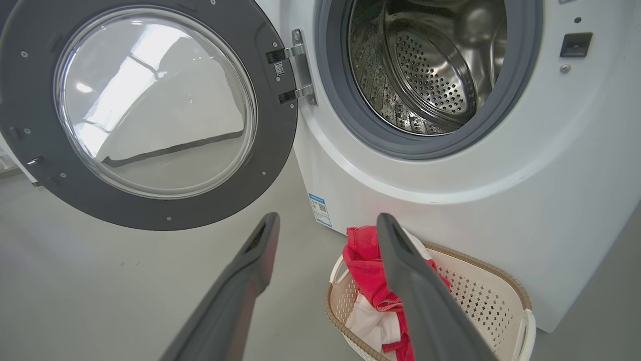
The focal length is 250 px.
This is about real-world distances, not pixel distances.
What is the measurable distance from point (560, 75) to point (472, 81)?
0.405 meters

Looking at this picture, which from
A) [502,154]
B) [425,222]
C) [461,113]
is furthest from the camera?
[461,113]

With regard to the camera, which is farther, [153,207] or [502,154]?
[153,207]

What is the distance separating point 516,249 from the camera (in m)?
0.356

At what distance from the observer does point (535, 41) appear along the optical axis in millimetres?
240

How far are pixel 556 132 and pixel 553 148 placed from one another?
17 mm

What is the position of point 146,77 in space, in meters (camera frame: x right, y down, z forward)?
(-0.260, -0.156, 0.366)

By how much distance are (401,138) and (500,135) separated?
162 mm

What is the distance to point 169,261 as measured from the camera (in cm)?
78.5

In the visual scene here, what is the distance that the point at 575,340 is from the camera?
1.270ft

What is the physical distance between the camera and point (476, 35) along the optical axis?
545 mm

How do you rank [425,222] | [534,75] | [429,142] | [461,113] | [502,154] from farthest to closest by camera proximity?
[461,113] > [425,222] > [429,142] > [502,154] > [534,75]

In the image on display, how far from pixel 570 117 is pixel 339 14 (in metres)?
0.354

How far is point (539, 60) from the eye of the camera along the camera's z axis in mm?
246

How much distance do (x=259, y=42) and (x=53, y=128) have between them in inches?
13.33

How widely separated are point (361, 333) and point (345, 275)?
0.315 feet

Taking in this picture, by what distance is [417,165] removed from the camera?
0.423m

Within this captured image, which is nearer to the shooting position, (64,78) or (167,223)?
(64,78)

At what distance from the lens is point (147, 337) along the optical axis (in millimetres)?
574

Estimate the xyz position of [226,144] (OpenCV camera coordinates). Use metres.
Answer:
(-0.171, -0.067, 0.457)

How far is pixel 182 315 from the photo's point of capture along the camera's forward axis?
1.973ft

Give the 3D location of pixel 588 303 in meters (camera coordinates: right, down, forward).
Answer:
(0.500, 0.226, 0.427)

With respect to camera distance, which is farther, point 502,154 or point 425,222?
point 425,222
